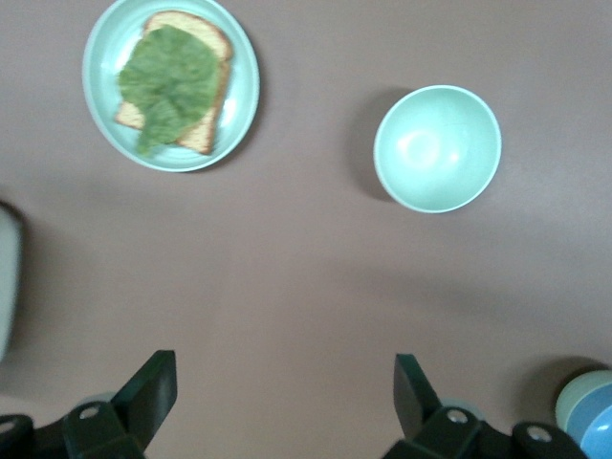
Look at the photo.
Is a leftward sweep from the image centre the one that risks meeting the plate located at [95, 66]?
yes
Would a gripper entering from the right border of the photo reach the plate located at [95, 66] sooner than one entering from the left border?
no
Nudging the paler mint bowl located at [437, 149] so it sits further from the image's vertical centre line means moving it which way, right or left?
right
